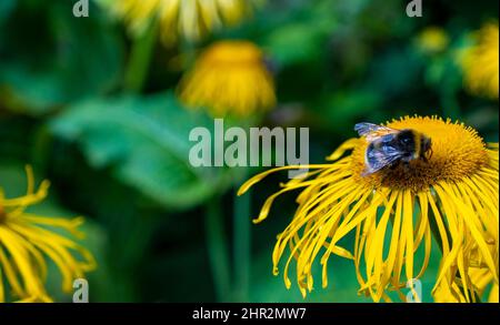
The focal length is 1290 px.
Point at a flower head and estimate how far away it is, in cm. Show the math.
Pixel: (397, 214)
Endpoints: (257, 221), (497, 196)
Apparent span = √((497 − 257)² + (221 − 196)²) = 241 px
Real span ≈ 6.7 cm
Depth = focal length × real span ÷ apparent span = 1290 × 6.7 ÷ 241 = 35.9 cm
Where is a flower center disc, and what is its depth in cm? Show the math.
Pixel: (441, 163)
Endpoints: (355, 173), (483, 144)
Apparent span = √((483 − 355)² + (173 − 144)²) = 131 px
Real span ≈ 3.7 cm
Depth = focal length × real span ÷ apparent span = 1290 × 3.7 ÷ 131 = 36.4 cm
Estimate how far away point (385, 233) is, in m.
0.357
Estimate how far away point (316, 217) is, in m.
0.362
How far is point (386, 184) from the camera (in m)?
0.364
